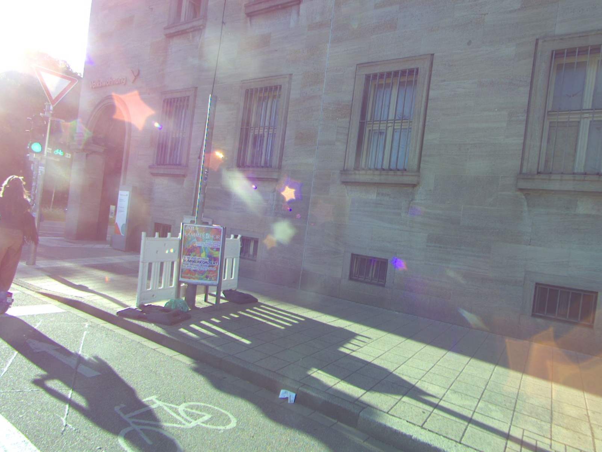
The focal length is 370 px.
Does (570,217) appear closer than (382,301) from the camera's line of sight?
Yes

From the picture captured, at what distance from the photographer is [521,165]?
5.95m

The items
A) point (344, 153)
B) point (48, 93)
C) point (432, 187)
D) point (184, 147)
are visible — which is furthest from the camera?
point (184, 147)

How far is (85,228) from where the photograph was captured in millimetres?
14324

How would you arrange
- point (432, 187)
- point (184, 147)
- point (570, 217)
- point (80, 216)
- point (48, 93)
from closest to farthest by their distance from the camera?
point (570, 217)
point (432, 187)
point (48, 93)
point (184, 147)
point (80, 216)

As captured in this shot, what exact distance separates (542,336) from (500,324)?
1.97ft

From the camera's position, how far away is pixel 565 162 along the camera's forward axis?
583 cm

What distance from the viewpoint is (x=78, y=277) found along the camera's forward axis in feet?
25.7

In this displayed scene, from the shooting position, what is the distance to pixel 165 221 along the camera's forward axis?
11208mm

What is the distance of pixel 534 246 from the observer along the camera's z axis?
5.72 meters

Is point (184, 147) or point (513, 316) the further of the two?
point (184, 147)

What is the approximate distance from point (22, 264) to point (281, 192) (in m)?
4.98

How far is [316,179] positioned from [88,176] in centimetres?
1011

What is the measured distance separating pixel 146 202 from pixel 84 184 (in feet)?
13.1

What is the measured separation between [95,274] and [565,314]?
9043 millimetres

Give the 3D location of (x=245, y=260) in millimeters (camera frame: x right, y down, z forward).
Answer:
(-1361, 815, 9332)

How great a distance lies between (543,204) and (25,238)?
25.0 feet

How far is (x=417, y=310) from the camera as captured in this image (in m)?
6.70

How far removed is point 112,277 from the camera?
26.7ft

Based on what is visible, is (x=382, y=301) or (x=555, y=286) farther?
(x=382, y=301)

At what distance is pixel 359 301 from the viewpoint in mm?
7406

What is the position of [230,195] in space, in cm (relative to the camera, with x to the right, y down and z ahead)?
(-181, -75, 976)

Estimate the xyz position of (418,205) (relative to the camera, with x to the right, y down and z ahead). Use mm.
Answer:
(2225, -381, 6873)
